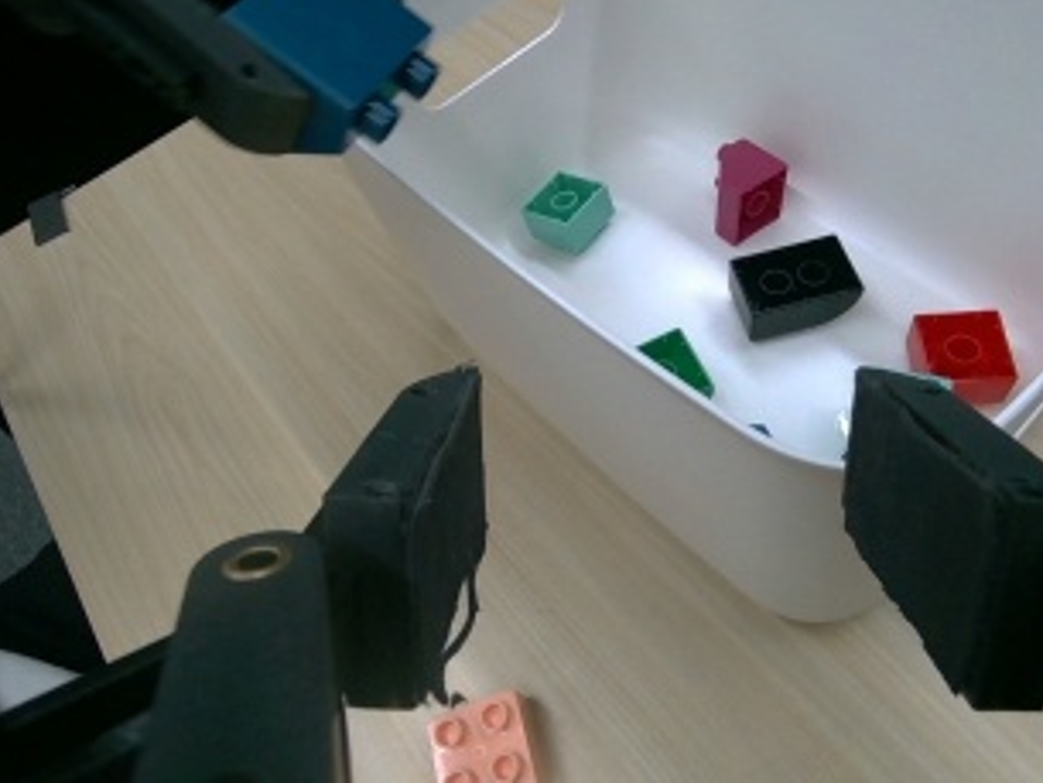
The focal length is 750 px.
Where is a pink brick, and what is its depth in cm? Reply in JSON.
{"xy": [490, 743], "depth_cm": 24.2}
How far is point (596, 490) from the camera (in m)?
0.305
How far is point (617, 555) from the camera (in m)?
0.289
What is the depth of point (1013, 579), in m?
0.070
